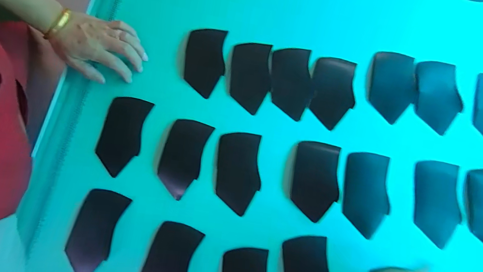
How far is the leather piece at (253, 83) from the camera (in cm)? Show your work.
Edge pixels: (253, 43), (251, 114)
Physical span ≈ 12.5 cm
Span in the image = √((253 − 251)² + (114 − 43)²) = 71 px
Focal length ≈ 290 px
Distance from the camera = focal length × physical span / span in the image = 290 × 12.5 / 71 = 51.1 cm
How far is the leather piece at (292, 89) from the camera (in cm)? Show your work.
Edge pixels: (294, 48), (294, 120)
Physical span ≈ 12.6 cm
Span in the image = 120 − 48 = 72 px
Distance from the camera = focal length × physical span / span in the image = 290 × 12.6 / 72 = 50.8 cm
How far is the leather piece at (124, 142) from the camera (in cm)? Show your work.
Edge pixels: (138, 98), (111, 177)
Physical span ≈ 13.7 cm
Span in the image = √((138 − 111)² + (177 − 98)²) = 83 px
Distance from the camera = focal length × physical span / span in the image = 290 × 13.7 / 83 = 47.9 cm
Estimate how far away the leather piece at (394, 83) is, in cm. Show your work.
Edge pixels: (397, 53), (390, 124)
Physical span ≈ 12.4 cm
Span in the image = √((397 − 390)² + (124 − 53)²) = 71 px
Distance from the camera = focal length × physical span / span in the image = 290 × 12.4 / 71 = 50.6 cm
